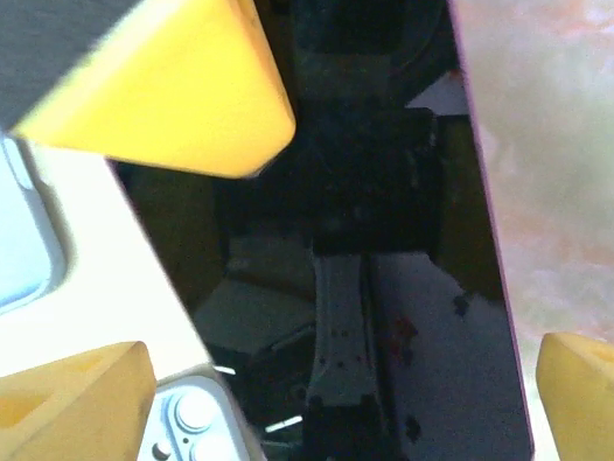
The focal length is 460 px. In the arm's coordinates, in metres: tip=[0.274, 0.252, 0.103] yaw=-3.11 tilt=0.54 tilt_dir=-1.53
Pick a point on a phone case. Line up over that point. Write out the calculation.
Phone case: pixel (11, 250)
Where the gripper would land: (345, 297)
Gap right in the image ≈ -0.135 m
Gap up in the image ≈ 0.021 m
Image right, in the arm's axes = (cos(yaw), sin(yaw)) = (cos(-3.11), sin(-3.11)) = (-1.000, -0.032)
Image up, in the arm's axes = (-sin(yaw), cos(yaw)) = (0.032, -1.000)
Move = gap right × image right + gap up × image up = -0.135 × (-1.000, -0.032) + 0.021 × (0.032, -1.000) = (0.136, -0.017) m
Target = tip + move = (0.274, 0.252) + (0.136, -0.017) = (0.410, 0.235) m
Length of the move = √(0.136² + (-0.017)²) = 0.137 m
Lined up before moving (within 0.02 m)? 0.137 ≥ 0.02, so no
